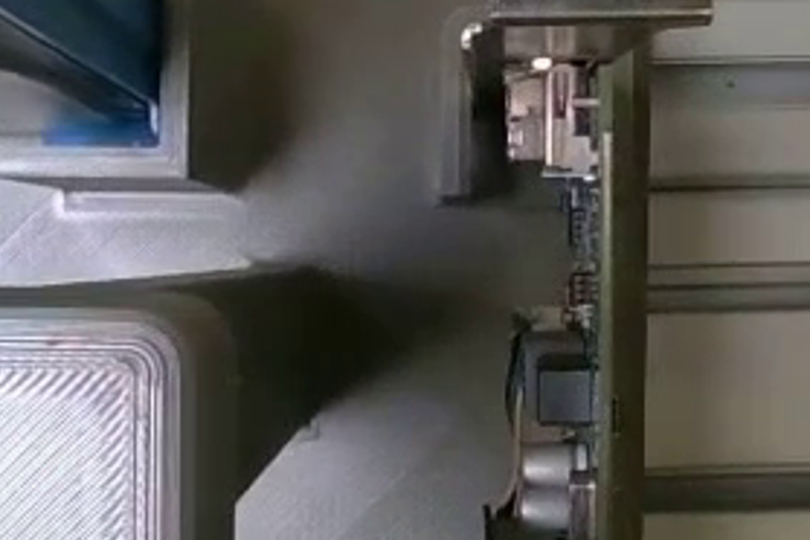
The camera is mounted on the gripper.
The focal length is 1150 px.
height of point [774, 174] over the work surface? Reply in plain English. Point [774, 174] is 0 mm above the work surface.
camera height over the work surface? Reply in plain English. The camera is 218 mm above the work surface.
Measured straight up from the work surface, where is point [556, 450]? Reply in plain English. Measured up from the work surface, point [556, 450] is at 71 mm.
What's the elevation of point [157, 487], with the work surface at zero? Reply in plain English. Measured up from the work surface, point [157, 487] is at 146 mm.
